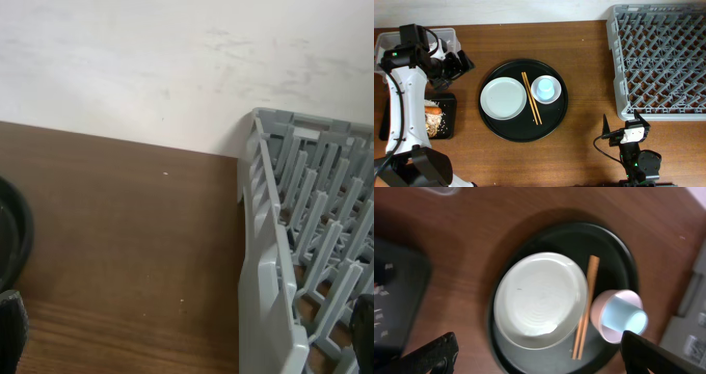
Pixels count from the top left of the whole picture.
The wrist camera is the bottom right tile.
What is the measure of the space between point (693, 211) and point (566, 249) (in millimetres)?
430

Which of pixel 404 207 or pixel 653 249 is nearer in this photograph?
pixel 404 207

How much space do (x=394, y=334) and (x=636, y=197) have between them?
0.532 metres

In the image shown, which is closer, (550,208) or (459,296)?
(459,296)

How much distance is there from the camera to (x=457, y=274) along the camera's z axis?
0.267 m

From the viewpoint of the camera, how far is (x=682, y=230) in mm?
472

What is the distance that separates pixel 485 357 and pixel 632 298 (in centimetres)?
32.6

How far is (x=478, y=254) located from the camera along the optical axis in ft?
0.899

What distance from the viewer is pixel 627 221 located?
1.271ft

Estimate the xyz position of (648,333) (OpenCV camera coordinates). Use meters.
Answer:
(0.325, 0.157, 0.502)

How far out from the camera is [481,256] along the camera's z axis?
0.277m

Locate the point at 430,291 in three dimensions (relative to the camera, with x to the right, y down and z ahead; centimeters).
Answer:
(-16.9, 1.7, 25.7)

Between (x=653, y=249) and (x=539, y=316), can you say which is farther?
(x=653, y=249)

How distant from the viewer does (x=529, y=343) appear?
328mm

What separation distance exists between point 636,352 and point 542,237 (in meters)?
0.252

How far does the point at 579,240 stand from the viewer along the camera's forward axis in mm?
338

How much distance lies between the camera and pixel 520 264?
290mm
